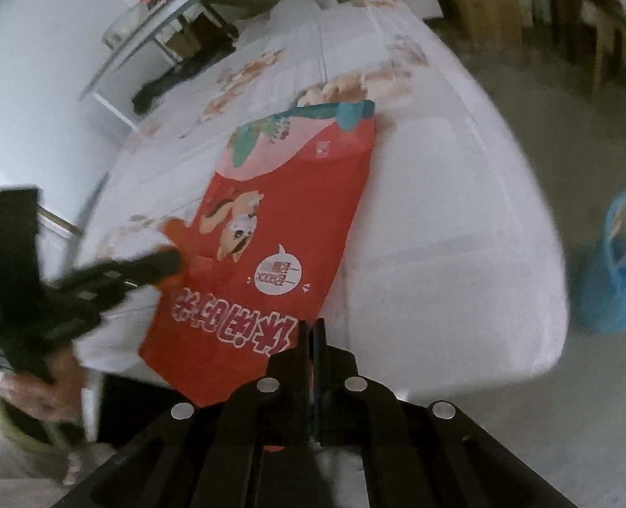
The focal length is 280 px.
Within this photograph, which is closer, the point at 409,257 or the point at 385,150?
the point at 409,257

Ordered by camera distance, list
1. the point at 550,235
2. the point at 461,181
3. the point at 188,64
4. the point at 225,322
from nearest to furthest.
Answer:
the point at 550,235, the point at 461,181, the point at 225,322, the point at 188,64

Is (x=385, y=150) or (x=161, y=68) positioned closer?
(x=385, y=150)

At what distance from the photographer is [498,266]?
10.4 centimetres

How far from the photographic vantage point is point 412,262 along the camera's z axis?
0.123 metres

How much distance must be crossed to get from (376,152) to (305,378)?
136 millimetres

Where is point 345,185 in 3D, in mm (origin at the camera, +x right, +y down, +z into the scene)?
(19, -39, 155)

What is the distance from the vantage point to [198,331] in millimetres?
159

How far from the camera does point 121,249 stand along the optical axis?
28.1 cm

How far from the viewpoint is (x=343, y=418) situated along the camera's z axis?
2.73 inches

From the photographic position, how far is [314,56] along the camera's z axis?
275 mm

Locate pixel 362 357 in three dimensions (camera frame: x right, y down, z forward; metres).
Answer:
(0.022, 0.045, 0.115)

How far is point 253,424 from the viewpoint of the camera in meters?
0.059

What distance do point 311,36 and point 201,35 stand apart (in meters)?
1.522

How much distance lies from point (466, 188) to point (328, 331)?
0.102m

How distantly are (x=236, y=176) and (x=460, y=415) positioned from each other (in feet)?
0.676

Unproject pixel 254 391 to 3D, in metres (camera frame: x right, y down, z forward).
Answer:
(-0.017, 0.040, 0.073)

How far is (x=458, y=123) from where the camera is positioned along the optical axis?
147 mm

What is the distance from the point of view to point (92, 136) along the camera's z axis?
46.34 inches

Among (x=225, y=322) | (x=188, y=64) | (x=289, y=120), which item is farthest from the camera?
(x=188, y=64)

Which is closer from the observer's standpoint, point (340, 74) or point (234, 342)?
point (234, 342)

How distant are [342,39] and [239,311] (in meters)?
0.333

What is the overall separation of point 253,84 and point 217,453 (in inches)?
14.78
